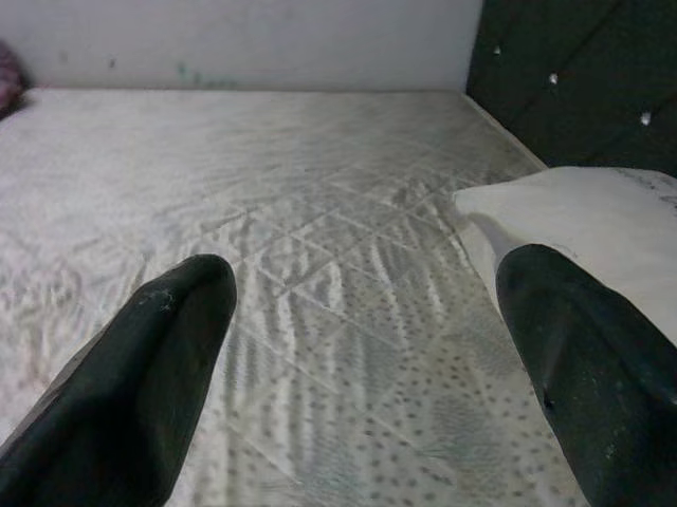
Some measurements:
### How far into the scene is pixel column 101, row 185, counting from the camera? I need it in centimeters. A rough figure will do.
Looks like 79 cm.

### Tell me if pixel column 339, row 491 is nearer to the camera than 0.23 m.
Nope.

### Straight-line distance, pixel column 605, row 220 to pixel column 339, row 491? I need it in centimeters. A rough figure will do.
They're about 40 cm apart.

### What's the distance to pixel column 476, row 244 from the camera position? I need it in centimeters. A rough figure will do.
About 63 cm.

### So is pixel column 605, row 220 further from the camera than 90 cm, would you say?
Nope.

